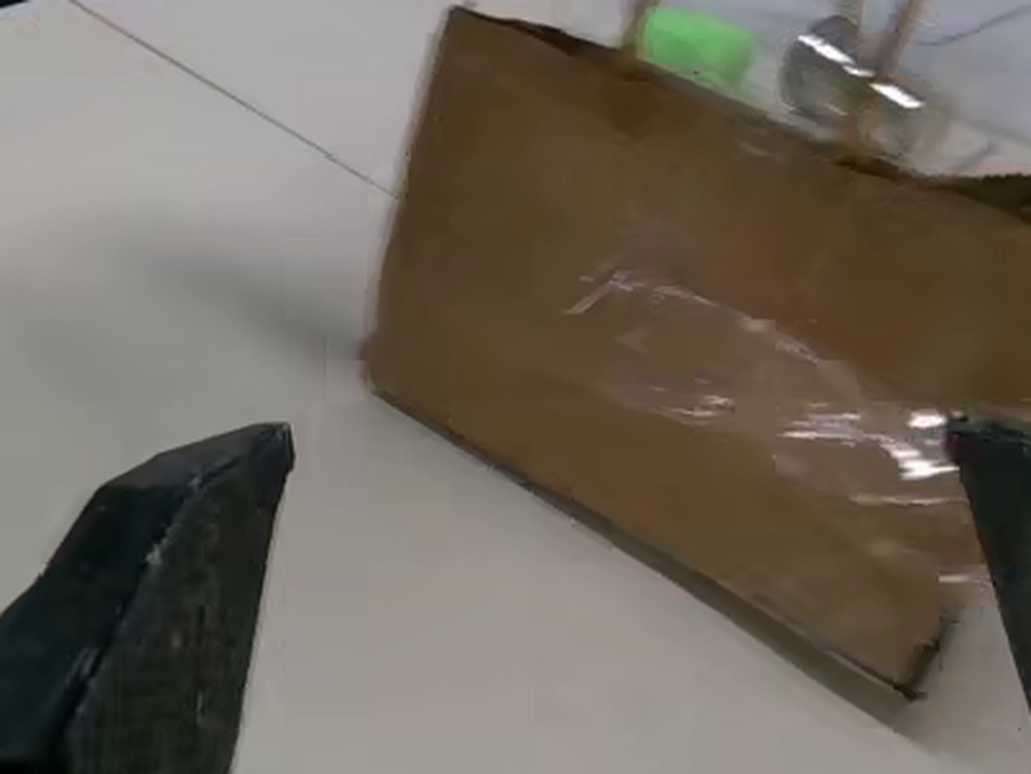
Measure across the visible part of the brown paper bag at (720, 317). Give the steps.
Physical size ≈ 13.1 cm
Opposite edges: (651, 552), (778, 126)
Size in the image = √((778 − 651)² + (552 − 126)²) = 445 px
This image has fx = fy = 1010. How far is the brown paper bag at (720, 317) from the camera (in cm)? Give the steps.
Distance from the camera = focal length × physical size / size in the image = 1010 × 13.1 / 445 = 29.7 cm
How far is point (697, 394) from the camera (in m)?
0.29
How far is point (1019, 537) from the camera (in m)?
0.09
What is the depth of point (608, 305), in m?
0.30
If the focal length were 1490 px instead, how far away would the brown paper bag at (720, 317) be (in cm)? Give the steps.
Distance from the camera = focal length × physical size / size in the image = 1490 × 13.1 / 445 = 43.9 cm
